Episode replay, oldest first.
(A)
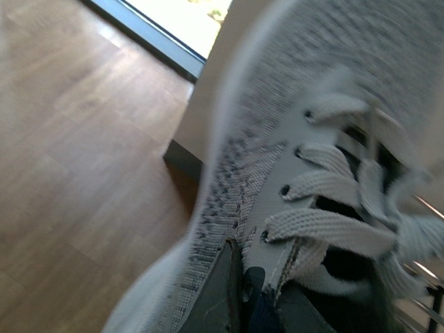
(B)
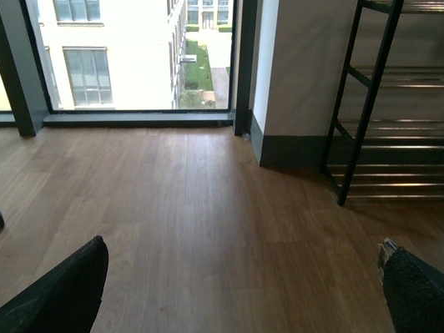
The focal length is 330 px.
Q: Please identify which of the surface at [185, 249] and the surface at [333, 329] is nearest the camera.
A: surface at [333, 329]
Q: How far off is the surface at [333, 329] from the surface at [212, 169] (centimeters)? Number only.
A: 60.7
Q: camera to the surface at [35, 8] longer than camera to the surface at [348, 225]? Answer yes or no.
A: Yes
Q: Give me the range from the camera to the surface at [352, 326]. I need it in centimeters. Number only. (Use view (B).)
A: 61.1
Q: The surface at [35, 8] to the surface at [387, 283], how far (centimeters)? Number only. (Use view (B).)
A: 162.9
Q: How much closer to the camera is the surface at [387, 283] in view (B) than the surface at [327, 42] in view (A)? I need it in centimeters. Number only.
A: 2.3
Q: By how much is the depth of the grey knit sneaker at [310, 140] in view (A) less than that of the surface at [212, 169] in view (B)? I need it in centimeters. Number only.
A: 97.8
